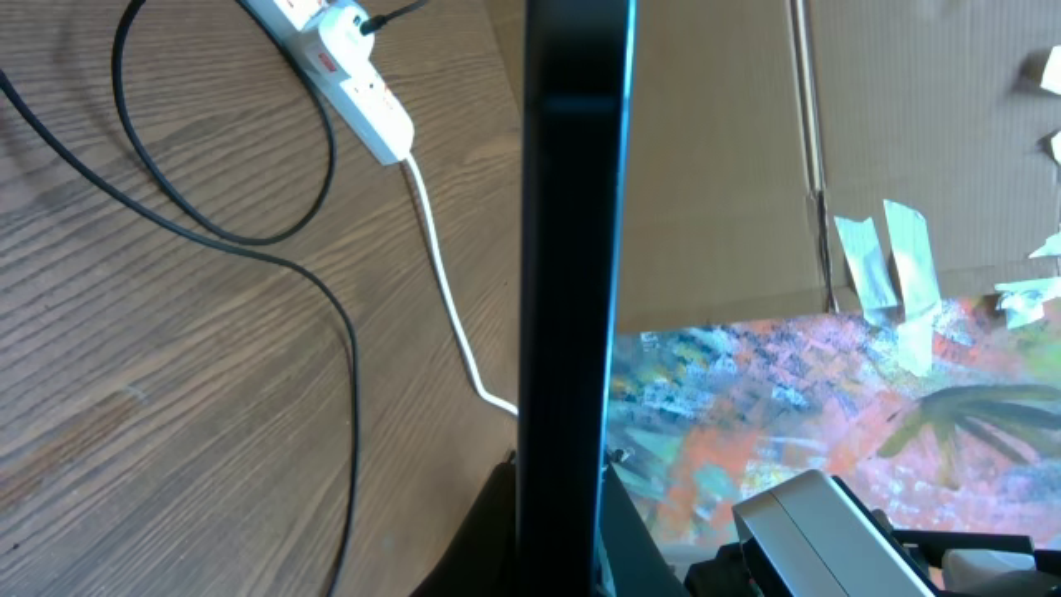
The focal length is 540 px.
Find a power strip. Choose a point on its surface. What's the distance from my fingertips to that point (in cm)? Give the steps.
Where the fingertips would meet: at (526, 490), depth ~ 9.5 cm
Power strip: at (315, 27), depth ~ 43.4 cm
Forward = object depth - fingertip depth = 43.4 - 9.5 = 33.9 cm
Right of the fingertips ~ -17.4 cm
Down from the fingertips ~ -25.4 cm
Total distance = sqrt(forward**2 + right**2 + down**2) = sqrt(33.9**2 + (-17.4)**2 + (-25.4)**2) = 45.8 cm
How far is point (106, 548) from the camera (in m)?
0.292
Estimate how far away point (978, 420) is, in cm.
95.7
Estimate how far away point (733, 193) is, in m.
0.878
